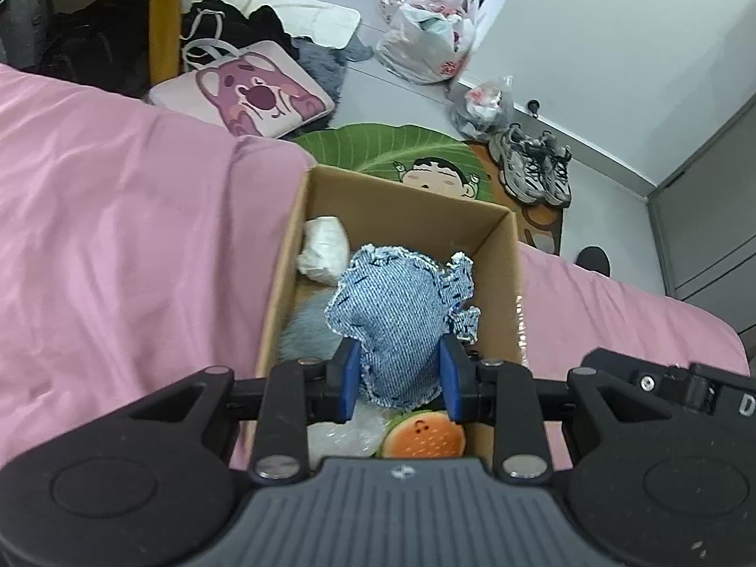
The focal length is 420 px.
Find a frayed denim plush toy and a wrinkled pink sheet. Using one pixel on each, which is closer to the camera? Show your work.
Frayed denim plush toy: at (395, 300), depth ≈ 14.4 cm
Wrinkled pink sheet: at (117, 231), depth ≈ 28.9 cm
Compare the depths: 14.4 < 28.9
Closer: frayed denim plush toy
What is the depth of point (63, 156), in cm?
29.2
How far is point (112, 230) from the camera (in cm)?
28.8
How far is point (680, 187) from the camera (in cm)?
133.6
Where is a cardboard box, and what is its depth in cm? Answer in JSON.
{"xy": [379, 211], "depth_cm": 31.2}
